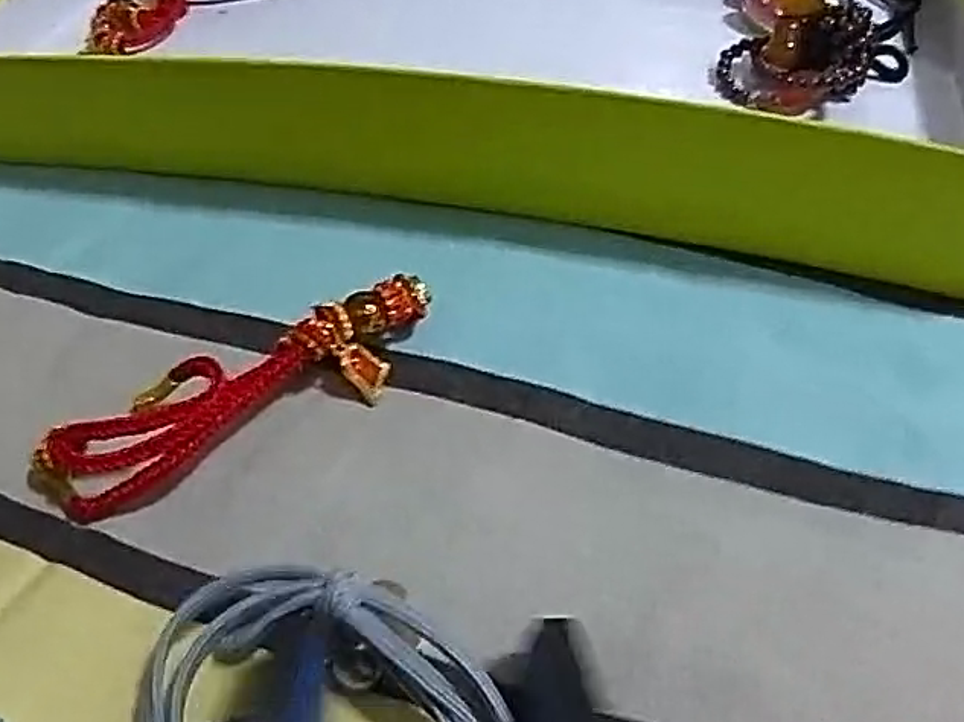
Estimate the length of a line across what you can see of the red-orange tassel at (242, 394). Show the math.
Actual size ≈ 7.3 cm
Endpoints: (43, 482), (421, 317)
Size in pixels = sqrt((421 - 43)^2 + (482 - 317)^2) = 412 px
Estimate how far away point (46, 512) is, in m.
0.151
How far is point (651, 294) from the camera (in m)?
0.169
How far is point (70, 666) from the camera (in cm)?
13.2
